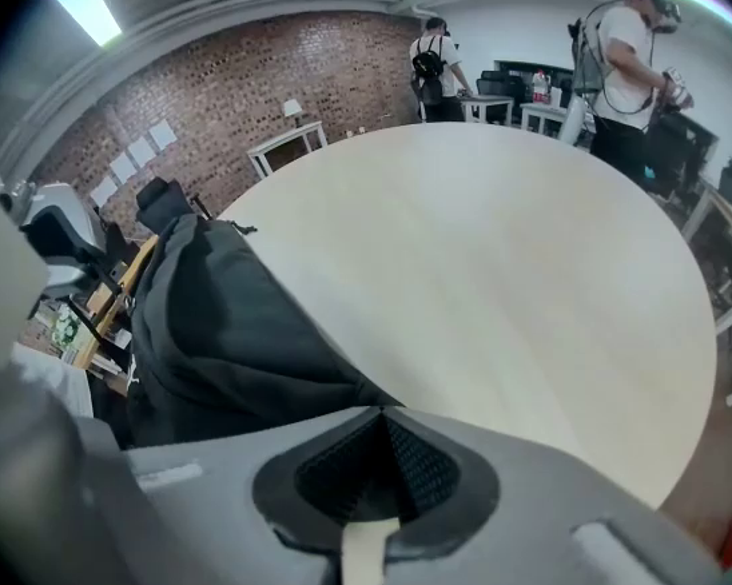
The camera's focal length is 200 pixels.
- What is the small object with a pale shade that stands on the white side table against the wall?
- It appears to be a small lamp.
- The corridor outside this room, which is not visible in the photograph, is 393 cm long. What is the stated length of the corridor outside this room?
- 393 cm
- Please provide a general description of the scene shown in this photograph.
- The photograph shows a wide-angle view of an indoor workspace, with a large round surface in the middle and a dark fabric bag beside it. Two people wearing light-coloured tops stand in the background among desks and chairs. Part of a grey gripper is visible along the lower edge.
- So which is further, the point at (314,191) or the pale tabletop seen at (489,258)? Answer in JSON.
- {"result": "point at (314,191)"}
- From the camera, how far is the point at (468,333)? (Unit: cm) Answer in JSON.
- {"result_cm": 14.4}
